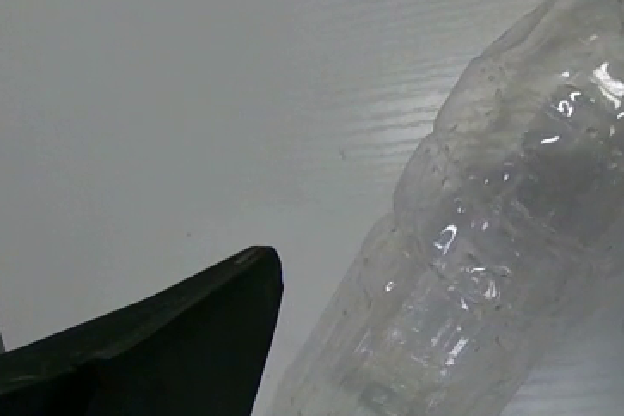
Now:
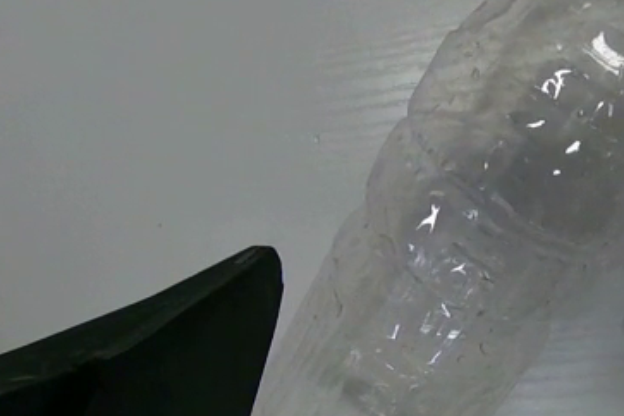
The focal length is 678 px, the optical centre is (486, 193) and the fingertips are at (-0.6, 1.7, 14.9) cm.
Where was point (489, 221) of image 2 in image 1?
[508, 223]
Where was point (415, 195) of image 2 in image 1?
[440, 201]
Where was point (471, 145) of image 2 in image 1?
[493, 157]
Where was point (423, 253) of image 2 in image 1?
[447, 253]
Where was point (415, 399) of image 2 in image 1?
[435, 389]
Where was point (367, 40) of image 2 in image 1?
[388, 66]
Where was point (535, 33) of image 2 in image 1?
[547, 62]
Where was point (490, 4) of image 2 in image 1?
[510, 35]
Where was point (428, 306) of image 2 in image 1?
[450, 301]
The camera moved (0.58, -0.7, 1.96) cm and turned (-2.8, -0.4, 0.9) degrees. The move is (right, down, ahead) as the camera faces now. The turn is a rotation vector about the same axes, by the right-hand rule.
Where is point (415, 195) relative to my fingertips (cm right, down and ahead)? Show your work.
In image 1: (440, 201)
Lens distortion: small
Corrected for the turn = (440, 201) rotated by (2.8, 0.4, -0.9) degrees = (445, 169)
Parallax in x = 445 - 415 = 30 px
Pixels from centre = 445 - 486 = -41 px
Depth = (focal length * move right - pixels from centre * move ahead) / parallax = (678 * 0.58 - (-41) * 1.96) / 30 = (393.24 - (-80.36)) / 30 = 473.6 / 30 = 15.8 cm
Right of the camera = (x - centre x) * depth / focal length = (415 - 486) * 15.8 / 678 = -1.7 cm
Down from the camera = (y - centre y) * depth / focal length = (195 - 193) * 15.8 / 678 = 0.0 cm
Offset = (right, down, depth) - fingertips = (-1.7, 0.0, 15.8) - (-0.6, 1.7, 14.9) = (-1.1, -1.7, 0.9) cm
Would the fingertips close on that exact spot? no
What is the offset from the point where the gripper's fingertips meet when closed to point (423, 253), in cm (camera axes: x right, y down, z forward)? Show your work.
In image 1: (447, 253)
Lens distortion: small
Corrected for the turn = (447, 253) rotated by (2.8, 0.4, -0.9) degrees = (453, 220)
Parallax in y = 220 - 253 = -33 px
Pixels from centre = 220 - 193 = 27 px
Depth = (focal length * move down - pixels from centre * move ahead) / parallax = (678 * (-0.7) - 27 * 1.96) / (-33) = (-474.6 - 52.92) / (-33) = -527.52 / (-33) = 16.0 cm
Right of the camera = (x - centre x) * depth / focal length = (423 - 486) * 16.0 / 678 = -1.5 cm
Down from the camera = (y - centre y) * depth / focal length = (253 - 193) * 16.0 / 678 = 1.4 cm
Offset = (right, down, depth) - fingertips = (-1.5, 1.4, 16.0) - (-0.6, 1.7, 14.9) = (-0.9, -0.3, 1.1) cm
Would the fingertips close on that exact spot? maybe
